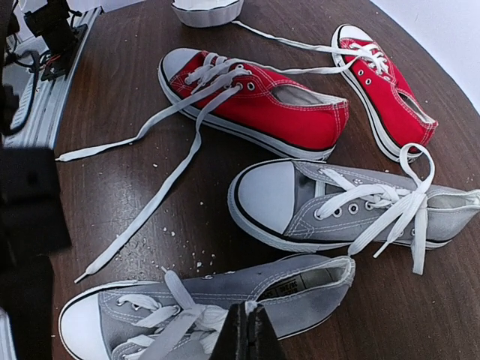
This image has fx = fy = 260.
moving the gripper right: does that increase its distance from the red shoe at [399, 121]? -> No
To get to the red shoe at [399, 121], must the grey shoe at [124, 320] move right or left in the picture? -> Right
With respect to the picture, does the red shoe at [399, 121] head down or up to reach the grey shoe at [124, 320]? -> Down
Which way, closer to the camera or farther from it, must the red shoe at [399, 121] be carried to arrive at the grey shoe at [124, 320]? -> Closer
